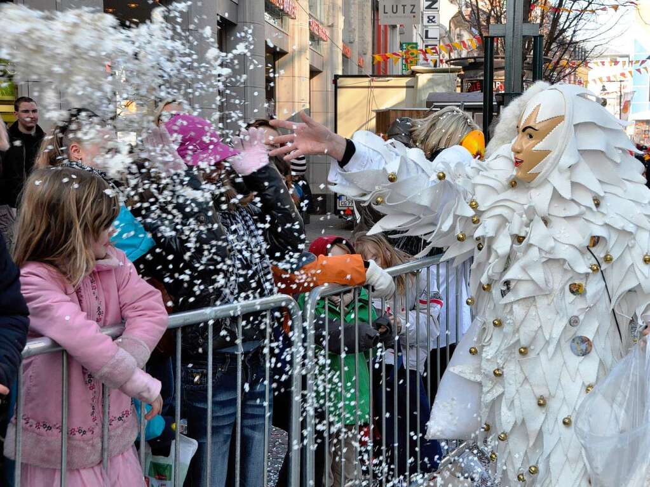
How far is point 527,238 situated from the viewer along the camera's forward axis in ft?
9.64

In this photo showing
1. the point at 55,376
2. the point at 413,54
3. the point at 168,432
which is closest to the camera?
the point at 55,376

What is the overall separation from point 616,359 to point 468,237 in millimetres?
689

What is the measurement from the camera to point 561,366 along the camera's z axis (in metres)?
2.94

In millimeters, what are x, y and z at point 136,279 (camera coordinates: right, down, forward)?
(-579, 111, 2531)

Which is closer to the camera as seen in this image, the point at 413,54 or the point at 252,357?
the point at 252,357

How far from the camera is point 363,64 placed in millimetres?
34000

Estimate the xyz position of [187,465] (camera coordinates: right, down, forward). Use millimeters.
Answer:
(-466, 751, 2785)

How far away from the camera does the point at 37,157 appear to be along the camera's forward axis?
2906 mm

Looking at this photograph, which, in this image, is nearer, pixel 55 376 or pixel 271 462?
pixel 55 376

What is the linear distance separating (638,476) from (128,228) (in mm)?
1871

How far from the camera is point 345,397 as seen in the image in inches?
133

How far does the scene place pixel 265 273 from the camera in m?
3.15

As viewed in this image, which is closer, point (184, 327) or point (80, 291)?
point (80, 291)

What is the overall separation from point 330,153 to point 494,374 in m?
1.03

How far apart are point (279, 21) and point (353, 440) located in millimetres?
15128

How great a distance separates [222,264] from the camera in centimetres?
297

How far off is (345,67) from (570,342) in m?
28.1

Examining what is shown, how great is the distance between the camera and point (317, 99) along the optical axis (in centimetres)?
2516

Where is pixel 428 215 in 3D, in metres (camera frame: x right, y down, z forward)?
(0.40, -0.11, 3.16)

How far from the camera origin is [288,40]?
1900 cm

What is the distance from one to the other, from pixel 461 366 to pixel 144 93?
158 centimetres

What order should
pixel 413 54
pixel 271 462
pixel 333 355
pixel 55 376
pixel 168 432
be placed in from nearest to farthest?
1. pixel 55 376
2. pixel 168 432
3. pixel 333 355
4. pixel 271 462
5. pixel 413 54
